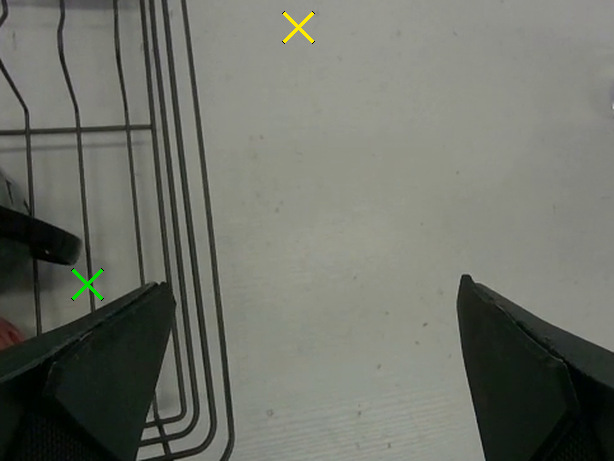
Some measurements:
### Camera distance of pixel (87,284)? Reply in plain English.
I'd say 330 mm.

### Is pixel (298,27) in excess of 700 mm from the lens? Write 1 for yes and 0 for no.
0

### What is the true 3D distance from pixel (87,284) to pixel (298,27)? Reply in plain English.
My estimate is 259 mm.

